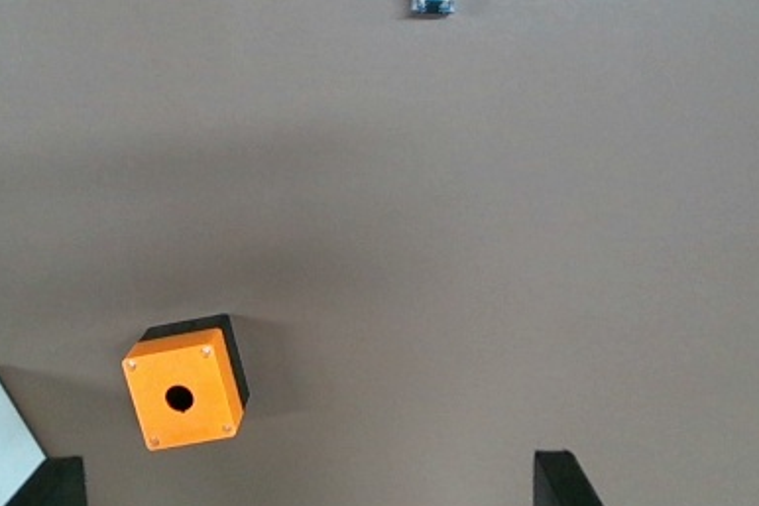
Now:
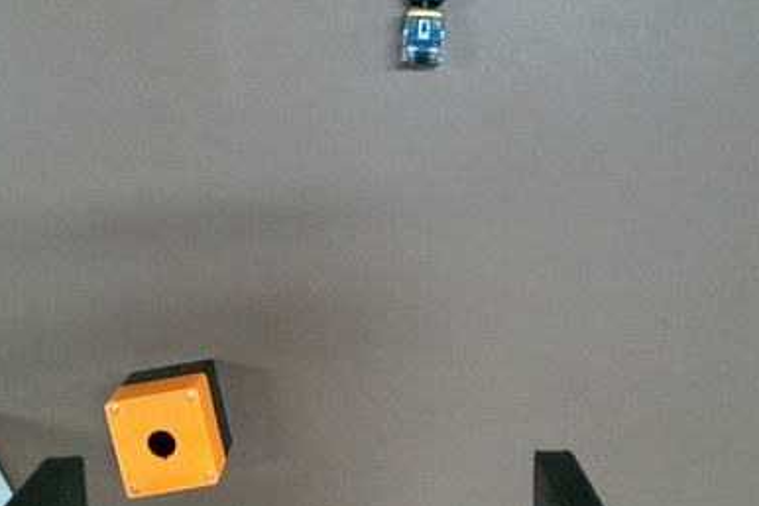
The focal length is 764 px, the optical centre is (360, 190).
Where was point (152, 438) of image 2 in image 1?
[169, 392]
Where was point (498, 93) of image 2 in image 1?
[513, 41]
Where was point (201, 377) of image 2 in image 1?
[216, 332]
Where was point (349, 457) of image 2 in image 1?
[365, 408]
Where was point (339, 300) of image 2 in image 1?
[352, 254]
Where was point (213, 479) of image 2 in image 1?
[231, 431]
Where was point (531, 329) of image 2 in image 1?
[547, 281]
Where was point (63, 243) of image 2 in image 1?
[76, 201]
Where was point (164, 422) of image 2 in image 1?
[181, 377]
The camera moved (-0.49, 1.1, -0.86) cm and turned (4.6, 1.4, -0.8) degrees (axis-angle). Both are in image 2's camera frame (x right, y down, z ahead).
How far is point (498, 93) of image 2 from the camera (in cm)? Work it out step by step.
Match in image 1: (513, 41)
Lens distortion: small
Without the rotation = (513, 41) rotated by (-4.6, -1.4, 0.8) degrees = (494, 106)
Shift in y = 106 - 93 = 13 px
Pixels from centre = 106 - 190 = -84 px
Depth = (focal length * move down - pixels from centre * move ahead) / shift = (764 * 1.1 - (-84) * (-0.86)) / 13 = (840.4 - 72.24) / 13 = 768.16 / 13 = 59.1 cm
